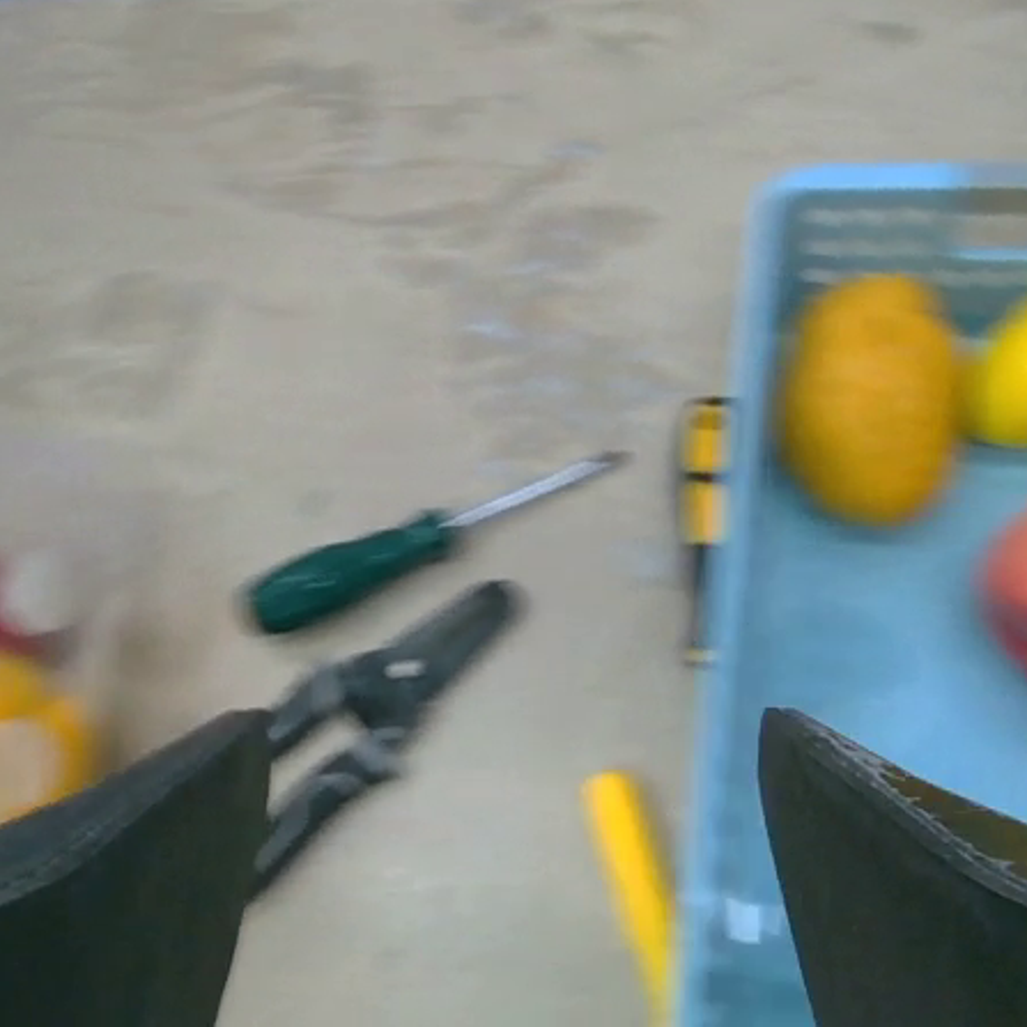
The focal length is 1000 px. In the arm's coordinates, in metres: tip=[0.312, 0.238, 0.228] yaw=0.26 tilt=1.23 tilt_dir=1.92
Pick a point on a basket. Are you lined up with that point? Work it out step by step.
Basket: at (851, 642)
Going straight down, the gripper lands at: (659, 883)
Gap right in the image ≈ 0.072 m
Gap up in the image ≈ 0.078 m
Image right, in the arm's axes = (cos(yaw), sin(yaw)) = (cos(0.26), sin(0.26)) = (0.966, 0.257)
Image up, in the arm's axes = (-sin(yaw), cos(yaw)) = (-0.257, 0.966)
Move = gap right × image right + gap up × image up = 0.072 × (0.966, 0.257) + 0.078 × (-0.257, 0.966) = (0.050, 0.094) m
New position = tip + move = (0.312, 0.238) + (0.050, 0.094) = (0.362, 0.332) m
Length of the move = √(0.050² + 0.094²) = 0.106 m
Lined up (within 0.02 m)? 0.106 ≥ 0.02, so no
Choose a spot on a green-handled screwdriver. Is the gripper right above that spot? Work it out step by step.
Green-handled screwdriver: at (329, 577)
Going straight down, the gripper lands at: (659, 883)
Gap right in the image ≈ -0.117 m
Gap up in the image ≈ 0.113 m
Image right, in the arm's axes = (cos(yaw), sin(yaw)) = (cos(0.26), sin(0.26)) = (0.966, 0.257)
Image up, in the arm's axes = (-sin(yaw), cos(yaw)) = (-0.257, 0.966)
Move = gap right × image right + gap up × image up = -0.117 × (0.966, 0.257) + 0.113 × (-0.257, 0.966) = (-0.142, 0.079) m
New position = tip + move = (0.312, 0.238) + (-0.142, 0.079) = (0.170, 0.317) m
Length of the move = √((-0.142)² + 0.079²) = 0.162 m
Lined up (within 0.02 m)? 0.162 ≥ 0.02, so no
